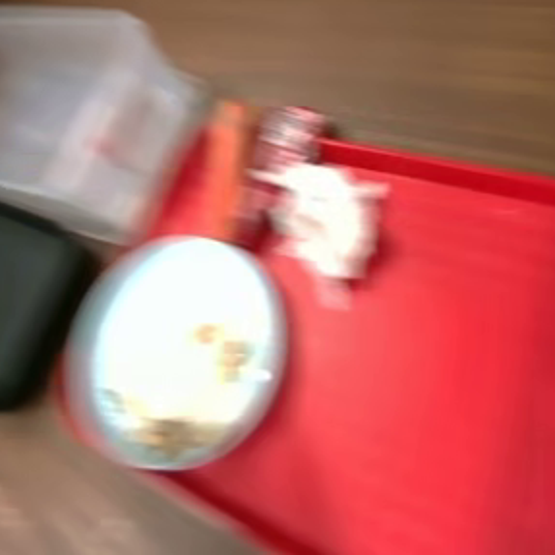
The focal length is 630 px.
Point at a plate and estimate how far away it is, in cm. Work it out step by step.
Pixel: (184, 300)
Opposite edges: (175, 238), (175, 468)
Span in the image = 468 - 238 = 230 px
Actual span ≈ 18.4 cm
Distance from the camera = focal length × actual span / span in the image = 630 × 18.4 / 230 = 50.4 cm
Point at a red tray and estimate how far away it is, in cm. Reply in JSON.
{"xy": [405, 457], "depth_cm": 41.4}
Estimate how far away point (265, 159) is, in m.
0.533
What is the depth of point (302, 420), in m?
0.454
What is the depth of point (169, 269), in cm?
55.1
